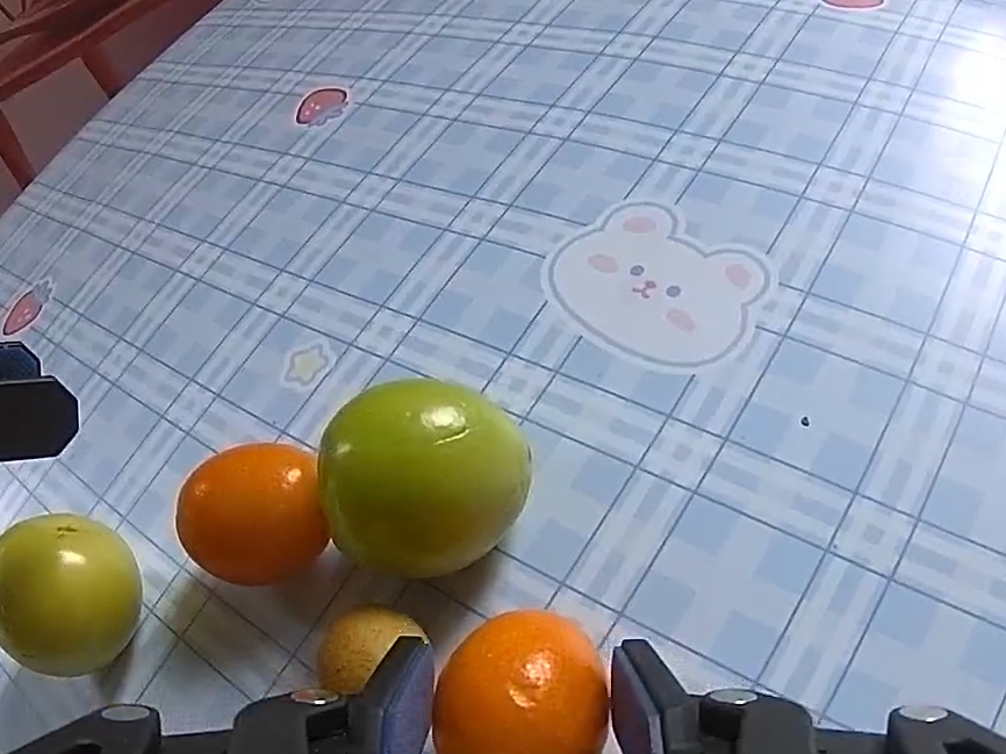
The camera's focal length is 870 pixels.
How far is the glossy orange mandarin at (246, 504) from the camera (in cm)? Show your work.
Actual size ~ 3.6 cm
Edges: (235, 445), (263, 585)
Size in the image = sqrt((263 - 235)**2 + (585 - 445)**2) = 143 px
Distance from the camera = focal length * actual size / size in the image = 870 * 3.6 / 143 = 21.9 cm
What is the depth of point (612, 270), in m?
0.25
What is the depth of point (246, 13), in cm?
44.3
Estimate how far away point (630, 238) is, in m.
0.26
